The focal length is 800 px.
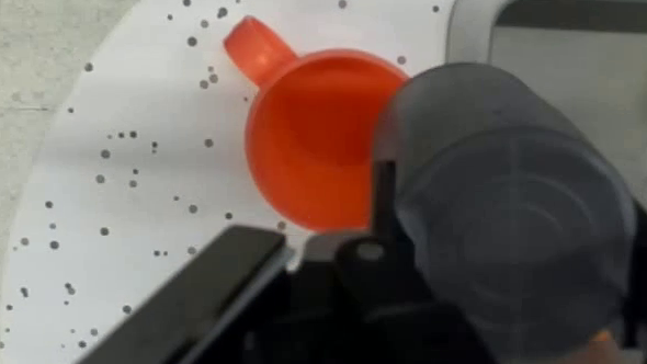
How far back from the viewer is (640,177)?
1.144ft

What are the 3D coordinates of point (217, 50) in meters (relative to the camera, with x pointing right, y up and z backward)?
(-0.036, 0.045, -0.276)

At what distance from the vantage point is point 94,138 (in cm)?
28.8

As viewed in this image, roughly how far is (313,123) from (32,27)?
69.5 cm

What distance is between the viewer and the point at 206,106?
0.927 ft

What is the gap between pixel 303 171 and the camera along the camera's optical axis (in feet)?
0.795

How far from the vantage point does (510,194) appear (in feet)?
0.454

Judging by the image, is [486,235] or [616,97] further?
[616,97]

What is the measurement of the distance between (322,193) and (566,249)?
0.378 ft

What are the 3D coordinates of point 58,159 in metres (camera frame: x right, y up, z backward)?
(-0.094, 0.008, -0.291)

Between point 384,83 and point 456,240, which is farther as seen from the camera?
point 384,83

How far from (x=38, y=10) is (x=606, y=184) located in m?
0.802

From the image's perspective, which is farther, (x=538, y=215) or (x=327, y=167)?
(x=327, y=167)

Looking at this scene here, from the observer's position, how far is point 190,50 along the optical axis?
0.276 metres

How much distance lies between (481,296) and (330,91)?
0.109 m

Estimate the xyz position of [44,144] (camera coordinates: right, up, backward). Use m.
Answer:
(-0.099, 0.014, -0.290)

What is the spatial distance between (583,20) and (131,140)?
0.190 meters

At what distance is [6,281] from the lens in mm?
306

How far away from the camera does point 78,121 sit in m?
0.286

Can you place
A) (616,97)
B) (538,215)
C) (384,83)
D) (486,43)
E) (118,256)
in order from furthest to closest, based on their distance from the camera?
1. (616,97)
2. (118,256)
3. (486,43)
4. (384,83)
5. (538,215)

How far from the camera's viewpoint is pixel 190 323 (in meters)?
0.108

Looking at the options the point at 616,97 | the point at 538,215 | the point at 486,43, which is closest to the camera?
the point at 538,215

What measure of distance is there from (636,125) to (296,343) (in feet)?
0.876
